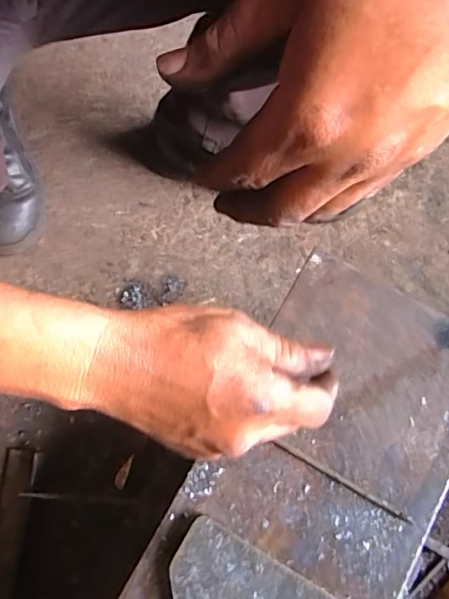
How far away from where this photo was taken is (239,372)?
0.248 metres

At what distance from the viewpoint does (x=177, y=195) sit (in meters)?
0.673

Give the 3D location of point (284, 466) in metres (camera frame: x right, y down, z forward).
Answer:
(0.047, 0.130, 0.388)

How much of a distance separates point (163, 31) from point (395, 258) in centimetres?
46.1

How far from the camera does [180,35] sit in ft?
2.435

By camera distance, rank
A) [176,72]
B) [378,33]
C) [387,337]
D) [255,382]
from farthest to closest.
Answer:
1. [387,337]
2. [255,382]
3. [176,72]
4. [378,33]

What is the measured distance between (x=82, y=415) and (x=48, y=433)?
0.150 feet

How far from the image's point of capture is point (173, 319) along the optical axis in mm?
261

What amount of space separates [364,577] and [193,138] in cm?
44.7

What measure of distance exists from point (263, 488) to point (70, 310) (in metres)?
0.220

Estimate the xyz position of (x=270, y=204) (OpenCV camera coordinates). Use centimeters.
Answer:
(2.0, -4.1, 22.3)

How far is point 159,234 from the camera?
651 mm

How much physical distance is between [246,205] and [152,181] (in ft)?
1.515

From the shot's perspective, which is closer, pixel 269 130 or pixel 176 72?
pixel 269 130

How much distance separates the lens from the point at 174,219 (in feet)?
2.166

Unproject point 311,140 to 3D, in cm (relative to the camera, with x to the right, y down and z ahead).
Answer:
(2.9, -5.4, 17.7)

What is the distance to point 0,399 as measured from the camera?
583 mm

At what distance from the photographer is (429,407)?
40.5cm

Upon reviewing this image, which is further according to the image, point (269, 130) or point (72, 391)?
point (72, 391)

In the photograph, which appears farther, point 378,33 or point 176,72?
point 176,72

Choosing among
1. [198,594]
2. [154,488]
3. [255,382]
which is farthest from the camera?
[154,488]

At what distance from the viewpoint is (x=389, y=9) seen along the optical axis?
0.496ft

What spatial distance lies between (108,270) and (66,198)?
11.7cm
